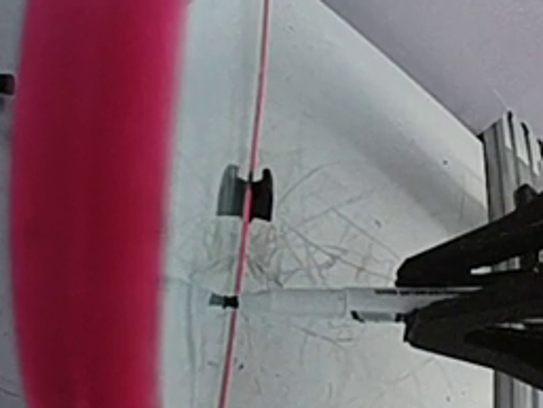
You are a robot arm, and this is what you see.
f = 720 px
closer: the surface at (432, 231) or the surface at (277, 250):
the surface at (277, 250)
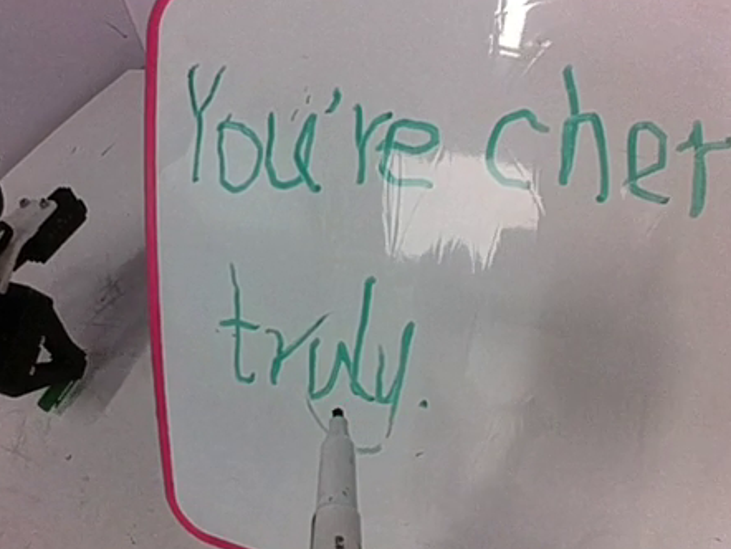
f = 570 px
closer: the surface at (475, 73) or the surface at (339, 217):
the surface at (475, 73)
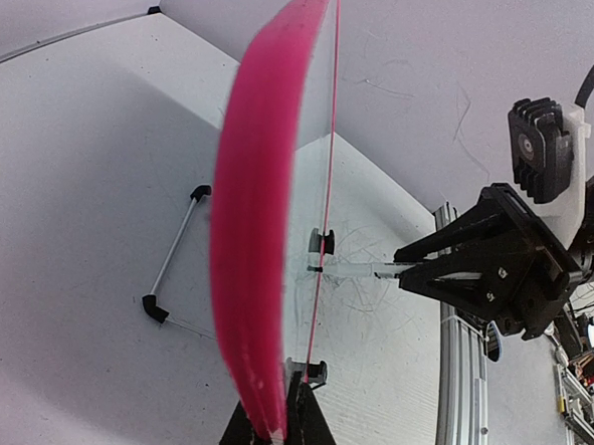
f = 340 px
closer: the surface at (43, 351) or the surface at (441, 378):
the surface at (43, 351)
